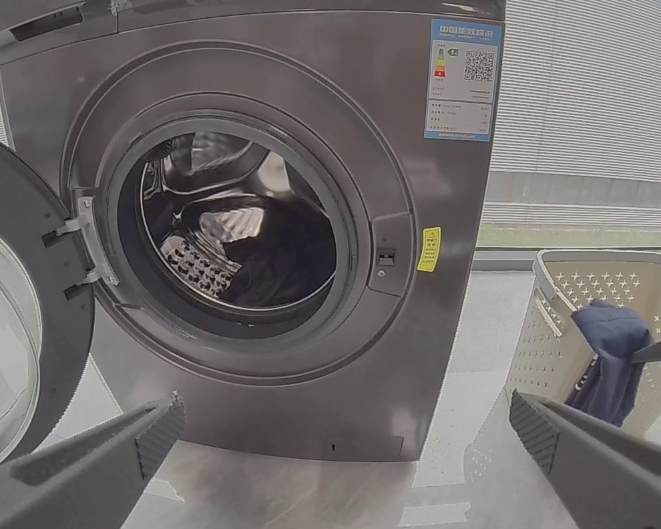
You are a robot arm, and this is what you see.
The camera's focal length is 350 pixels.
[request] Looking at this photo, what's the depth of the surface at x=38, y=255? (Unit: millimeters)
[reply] Around 337 millimeters.
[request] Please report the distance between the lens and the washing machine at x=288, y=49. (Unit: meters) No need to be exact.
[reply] Around 0.27 meters.
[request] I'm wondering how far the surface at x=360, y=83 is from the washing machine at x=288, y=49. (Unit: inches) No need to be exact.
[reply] Around 3 inches.
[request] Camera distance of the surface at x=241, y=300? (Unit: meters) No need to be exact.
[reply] Around 0.59 meters.
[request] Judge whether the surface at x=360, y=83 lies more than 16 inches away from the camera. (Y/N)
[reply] N.
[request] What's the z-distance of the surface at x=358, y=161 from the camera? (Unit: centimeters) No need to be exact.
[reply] Around 33 centimeters.
